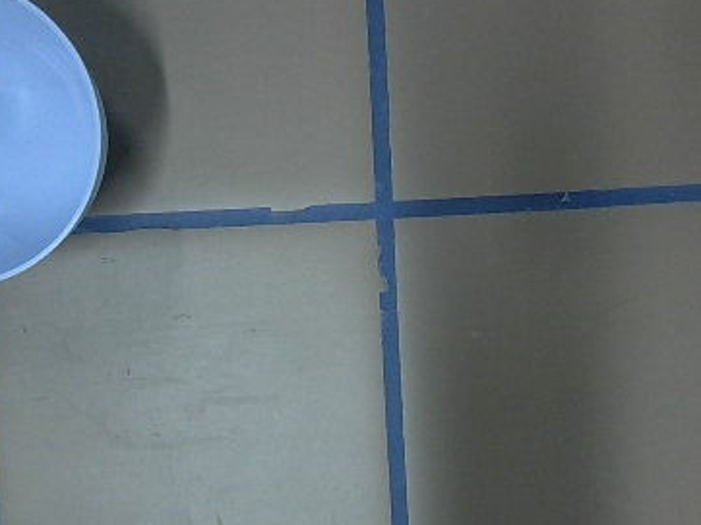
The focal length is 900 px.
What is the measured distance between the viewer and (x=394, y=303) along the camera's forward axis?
1.688 ft

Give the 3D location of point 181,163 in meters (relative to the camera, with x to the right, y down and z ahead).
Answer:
(-0.095, -0.055, 0.511)

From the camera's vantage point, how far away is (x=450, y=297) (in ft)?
1.684

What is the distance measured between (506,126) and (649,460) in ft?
0.695

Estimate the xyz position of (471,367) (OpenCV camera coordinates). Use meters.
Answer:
(0.070, 0.061, 0.517)

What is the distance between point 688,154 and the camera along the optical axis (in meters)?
0.502

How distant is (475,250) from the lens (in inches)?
20.10

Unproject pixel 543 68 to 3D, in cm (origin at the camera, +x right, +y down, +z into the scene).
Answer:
(10.8, -10.8, 50.1)

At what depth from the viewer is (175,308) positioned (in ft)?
1.702

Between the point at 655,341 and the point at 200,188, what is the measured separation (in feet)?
0.903

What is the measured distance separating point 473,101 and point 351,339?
0.498ft

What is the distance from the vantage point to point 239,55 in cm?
50.5

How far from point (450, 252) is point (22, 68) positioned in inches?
10.03

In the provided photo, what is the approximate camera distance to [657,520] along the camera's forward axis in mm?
522

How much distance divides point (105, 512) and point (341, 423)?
0.149m

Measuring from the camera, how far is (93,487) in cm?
52.9

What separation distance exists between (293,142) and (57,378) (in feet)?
0.633

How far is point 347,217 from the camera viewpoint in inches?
20.14
